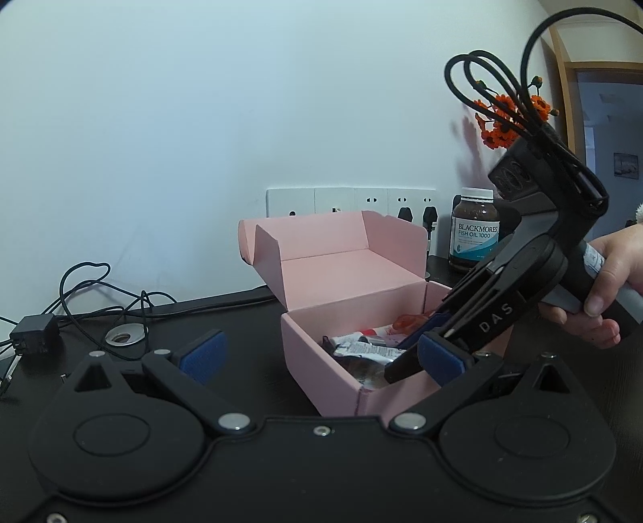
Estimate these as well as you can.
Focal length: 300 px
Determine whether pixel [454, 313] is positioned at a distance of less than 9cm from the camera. nope
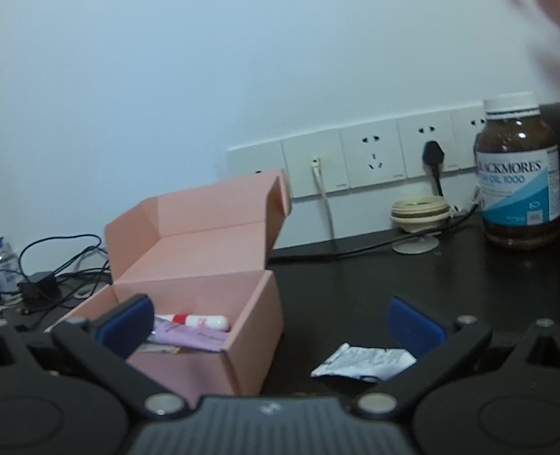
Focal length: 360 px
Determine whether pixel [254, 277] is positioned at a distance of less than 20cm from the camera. nope
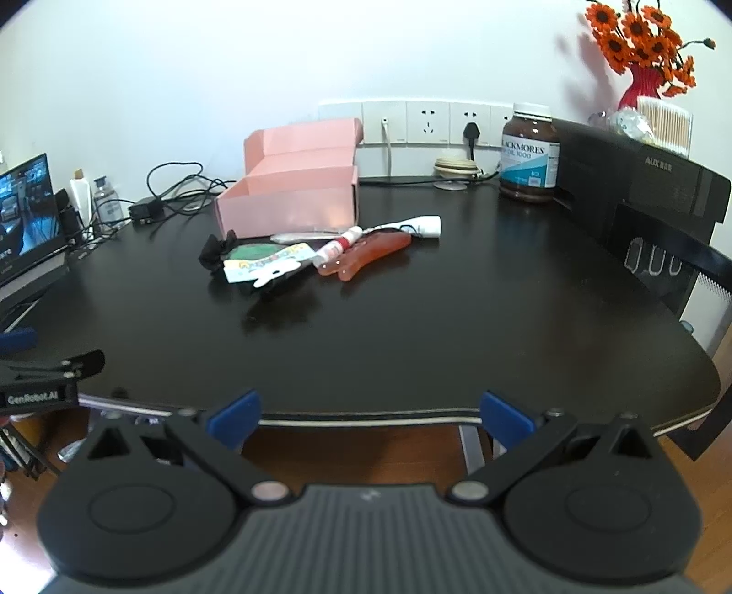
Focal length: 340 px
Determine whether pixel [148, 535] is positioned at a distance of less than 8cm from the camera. yep
